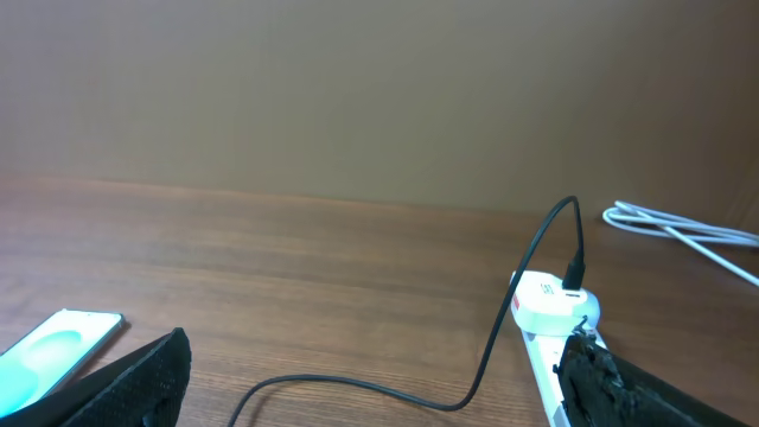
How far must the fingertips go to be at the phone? My estimate: 14.0 in.
